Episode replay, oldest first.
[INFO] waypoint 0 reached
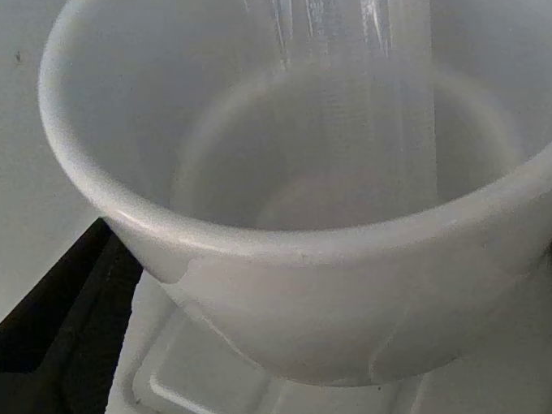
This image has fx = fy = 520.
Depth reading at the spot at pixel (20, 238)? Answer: 0.161 m
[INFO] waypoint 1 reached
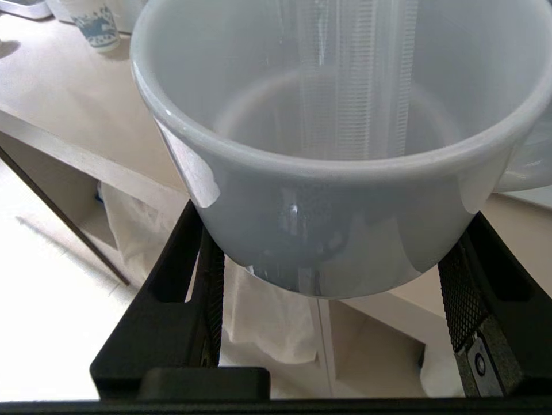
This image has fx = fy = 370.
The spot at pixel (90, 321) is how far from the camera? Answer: 1.375 m
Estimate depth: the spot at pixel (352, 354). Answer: 0.756 m
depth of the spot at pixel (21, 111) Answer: 0.598 m
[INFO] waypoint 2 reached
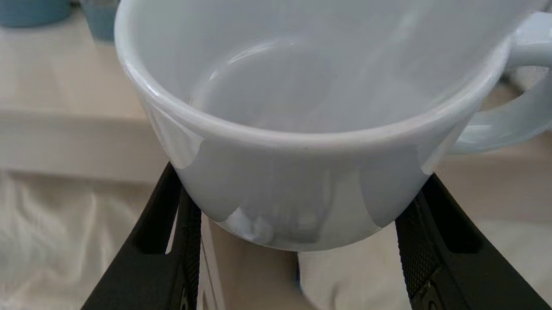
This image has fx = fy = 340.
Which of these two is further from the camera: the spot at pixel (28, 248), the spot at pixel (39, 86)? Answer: The spot at pixel (28, 248)
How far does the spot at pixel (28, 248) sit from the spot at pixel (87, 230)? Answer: 0.187 m
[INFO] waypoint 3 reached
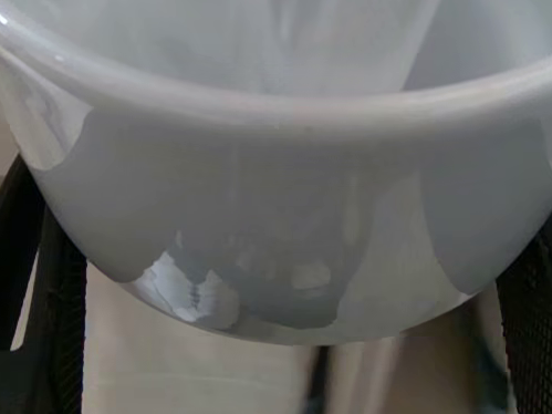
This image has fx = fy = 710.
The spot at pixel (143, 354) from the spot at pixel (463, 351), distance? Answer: 0.372 m
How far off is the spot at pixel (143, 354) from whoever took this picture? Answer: 0.677 m
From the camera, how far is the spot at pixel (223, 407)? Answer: 0.699 m
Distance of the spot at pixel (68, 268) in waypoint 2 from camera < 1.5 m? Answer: Yes
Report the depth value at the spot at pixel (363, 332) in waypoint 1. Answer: 0.779 m
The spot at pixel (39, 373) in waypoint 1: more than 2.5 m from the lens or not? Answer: No
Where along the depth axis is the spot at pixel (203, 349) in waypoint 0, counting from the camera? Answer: 0.145 m
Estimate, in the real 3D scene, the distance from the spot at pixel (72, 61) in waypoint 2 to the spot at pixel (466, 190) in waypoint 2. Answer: 0.510 m
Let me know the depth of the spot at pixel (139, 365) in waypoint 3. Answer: 0.680 m
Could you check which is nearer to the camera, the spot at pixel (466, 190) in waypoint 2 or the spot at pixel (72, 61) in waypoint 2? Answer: The spot at pixel (466, 190) in waypoint 2
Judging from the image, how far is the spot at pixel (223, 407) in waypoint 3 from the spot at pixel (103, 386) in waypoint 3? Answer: 0.116 m
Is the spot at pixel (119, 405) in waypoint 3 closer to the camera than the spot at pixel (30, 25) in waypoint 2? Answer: No
